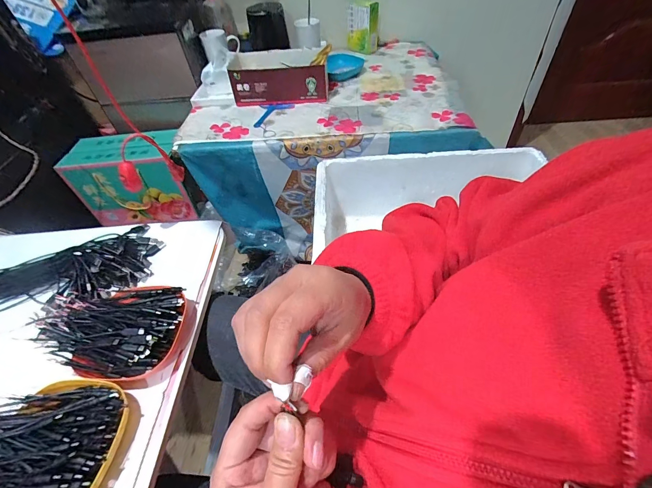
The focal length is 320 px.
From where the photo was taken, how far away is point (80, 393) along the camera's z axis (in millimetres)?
380

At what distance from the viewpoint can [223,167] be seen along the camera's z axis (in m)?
0.80

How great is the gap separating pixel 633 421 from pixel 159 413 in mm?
442

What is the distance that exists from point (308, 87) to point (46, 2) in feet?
2.60

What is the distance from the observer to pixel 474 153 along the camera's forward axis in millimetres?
740

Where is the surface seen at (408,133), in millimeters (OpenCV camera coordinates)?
(186, -250, 726)

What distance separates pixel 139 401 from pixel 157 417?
0.03 meters

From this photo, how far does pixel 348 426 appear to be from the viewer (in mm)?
300

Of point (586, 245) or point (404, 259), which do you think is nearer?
point (586, 245)

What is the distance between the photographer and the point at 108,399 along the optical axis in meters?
0.37

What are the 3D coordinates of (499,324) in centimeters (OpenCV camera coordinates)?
(12.4, 5.8, 22.8)

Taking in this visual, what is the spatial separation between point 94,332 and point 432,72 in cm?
98.5

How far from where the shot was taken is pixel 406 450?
233mm

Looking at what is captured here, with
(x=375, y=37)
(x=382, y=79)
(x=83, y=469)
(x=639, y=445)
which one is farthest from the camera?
(x=375, y=37)

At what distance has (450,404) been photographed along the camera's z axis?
0.23 metres

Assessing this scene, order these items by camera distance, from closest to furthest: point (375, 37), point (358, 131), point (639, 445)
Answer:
point (639, 445), point (358, 131), point (375, 37)

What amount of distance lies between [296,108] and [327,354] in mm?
768

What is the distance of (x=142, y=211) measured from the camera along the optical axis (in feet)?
3.27

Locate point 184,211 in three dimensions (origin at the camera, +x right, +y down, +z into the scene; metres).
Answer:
(-0.445, -0.103, 1.003)

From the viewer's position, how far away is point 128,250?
0.55m

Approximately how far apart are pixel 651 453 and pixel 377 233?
226 mm

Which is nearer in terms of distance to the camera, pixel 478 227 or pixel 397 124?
pixel 478 227

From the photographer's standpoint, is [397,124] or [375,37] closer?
[397,124]
